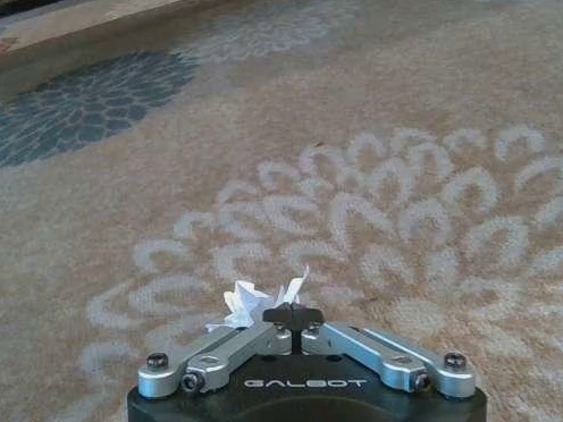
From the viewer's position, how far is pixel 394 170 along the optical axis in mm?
378

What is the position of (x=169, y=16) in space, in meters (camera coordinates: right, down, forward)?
(-0.256, -0.445, 1.006)

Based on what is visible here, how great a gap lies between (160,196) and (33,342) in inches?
6.59

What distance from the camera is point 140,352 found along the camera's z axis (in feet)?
0.93

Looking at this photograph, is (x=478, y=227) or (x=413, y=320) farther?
(x=478, y=227)

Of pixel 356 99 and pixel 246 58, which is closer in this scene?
pixel 356 99

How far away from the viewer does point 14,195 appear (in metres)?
0.49

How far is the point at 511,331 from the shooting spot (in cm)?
24.4

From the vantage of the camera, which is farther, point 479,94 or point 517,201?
point 479,94

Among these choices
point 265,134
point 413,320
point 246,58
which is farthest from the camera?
point 246,58

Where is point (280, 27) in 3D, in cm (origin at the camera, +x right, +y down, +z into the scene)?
(-0.1, -31.1, 75.4)

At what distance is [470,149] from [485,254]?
0.12 metres

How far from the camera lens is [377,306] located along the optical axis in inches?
10.78

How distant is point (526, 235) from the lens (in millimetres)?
294

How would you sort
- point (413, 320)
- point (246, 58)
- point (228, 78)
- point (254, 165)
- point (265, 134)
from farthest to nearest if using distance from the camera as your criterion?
point (246, 58) → point (228, 78) → point (265, 134) → point (254, 165) → point (413, 320)

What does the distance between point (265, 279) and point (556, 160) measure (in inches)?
9.51

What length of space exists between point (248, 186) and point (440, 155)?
0.554 feet

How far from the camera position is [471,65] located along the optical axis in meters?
0.50

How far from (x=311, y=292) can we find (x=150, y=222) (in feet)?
0.57

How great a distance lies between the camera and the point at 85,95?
70.3 centimetres

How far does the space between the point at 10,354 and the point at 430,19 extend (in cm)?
64.2

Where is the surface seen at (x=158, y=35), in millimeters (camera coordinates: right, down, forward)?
(-250, -355, 892)

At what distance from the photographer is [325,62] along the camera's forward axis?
0.59 meters
